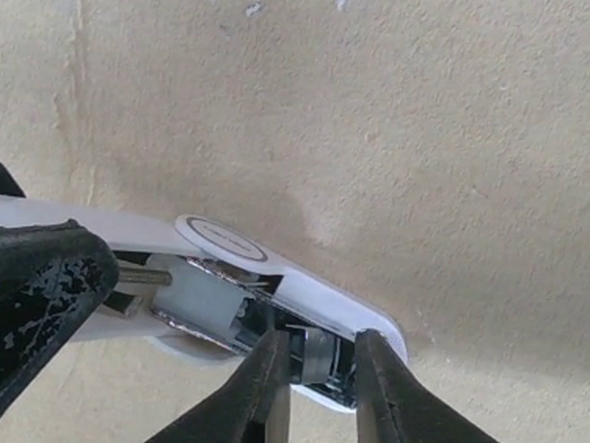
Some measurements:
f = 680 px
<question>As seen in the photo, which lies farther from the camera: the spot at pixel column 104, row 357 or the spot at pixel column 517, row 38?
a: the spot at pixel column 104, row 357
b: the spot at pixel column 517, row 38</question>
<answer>a</answer>
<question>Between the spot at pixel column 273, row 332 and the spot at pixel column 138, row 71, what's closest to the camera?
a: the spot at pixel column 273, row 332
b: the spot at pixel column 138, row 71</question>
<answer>a</answer>
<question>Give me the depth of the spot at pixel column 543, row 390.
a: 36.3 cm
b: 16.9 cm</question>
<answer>b</answer>
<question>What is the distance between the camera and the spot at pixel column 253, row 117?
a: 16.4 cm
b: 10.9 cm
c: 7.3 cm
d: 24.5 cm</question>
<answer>a</answer>
